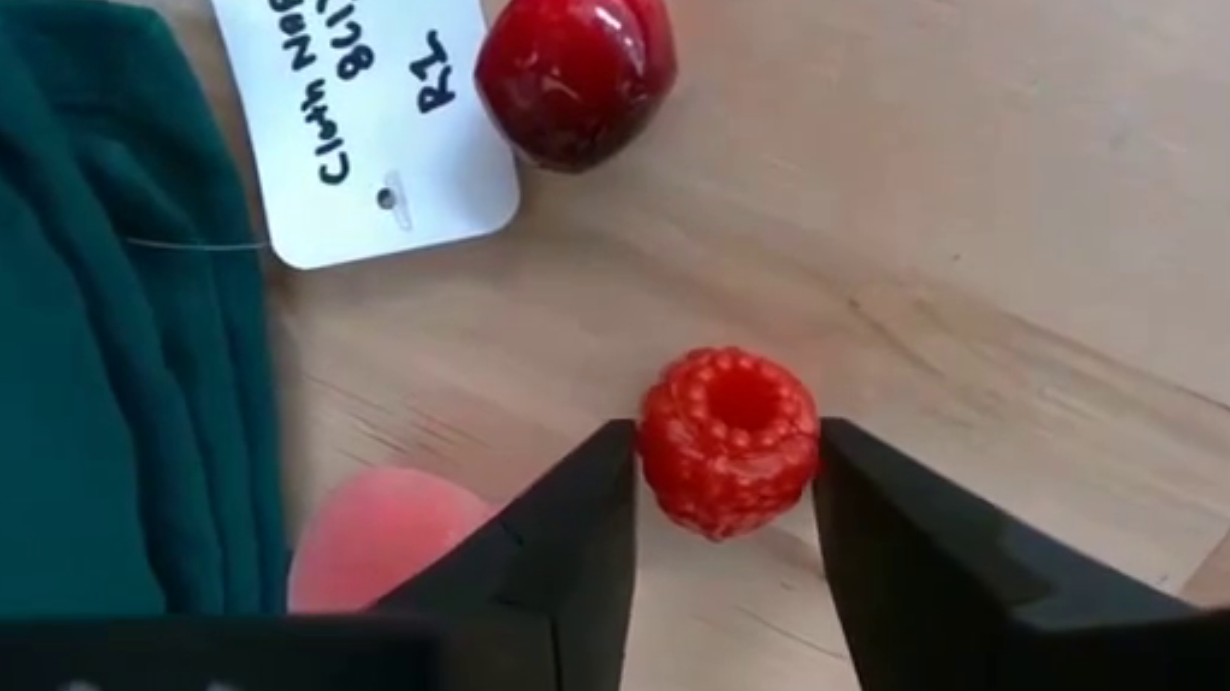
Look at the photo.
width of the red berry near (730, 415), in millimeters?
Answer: 23 mm
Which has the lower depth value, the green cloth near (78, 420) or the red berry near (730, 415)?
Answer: The red berry
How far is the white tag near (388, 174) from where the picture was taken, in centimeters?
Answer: 10.6 cm
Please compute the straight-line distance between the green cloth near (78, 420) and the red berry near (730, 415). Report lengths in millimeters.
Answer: 102 mm
